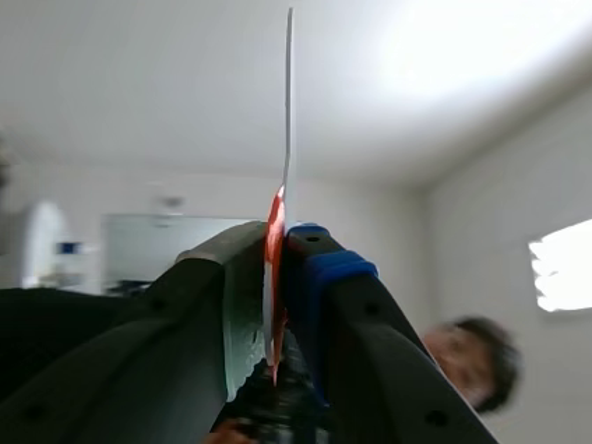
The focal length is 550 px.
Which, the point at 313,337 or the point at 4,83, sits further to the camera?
the point at 4,83

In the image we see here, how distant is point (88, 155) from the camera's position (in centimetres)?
225.6

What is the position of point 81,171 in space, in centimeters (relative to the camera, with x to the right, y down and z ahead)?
(-88.9, -21.2, 233.3)

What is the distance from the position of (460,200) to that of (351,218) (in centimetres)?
50.6

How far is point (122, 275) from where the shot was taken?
7.828 feet

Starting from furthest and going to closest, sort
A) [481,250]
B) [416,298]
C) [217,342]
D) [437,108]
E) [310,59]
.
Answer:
[416,298] → [481,250] → [437,108] → [310,59] → [217,342]

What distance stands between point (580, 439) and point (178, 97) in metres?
1.748

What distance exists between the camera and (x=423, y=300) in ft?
8.406

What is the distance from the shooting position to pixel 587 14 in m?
1.396

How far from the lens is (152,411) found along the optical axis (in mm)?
76

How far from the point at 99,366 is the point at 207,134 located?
6.855 feet

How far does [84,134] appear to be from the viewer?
2085mm

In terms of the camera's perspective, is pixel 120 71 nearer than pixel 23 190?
Yes

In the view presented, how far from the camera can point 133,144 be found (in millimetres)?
2168

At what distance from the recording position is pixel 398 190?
8.671 ft

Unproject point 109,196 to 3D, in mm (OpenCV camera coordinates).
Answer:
(-777, -108, 2342)

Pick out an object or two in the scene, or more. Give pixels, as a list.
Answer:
- thin white disc (289, 106)
- person (479, 365)

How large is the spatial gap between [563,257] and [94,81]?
163.8 cm
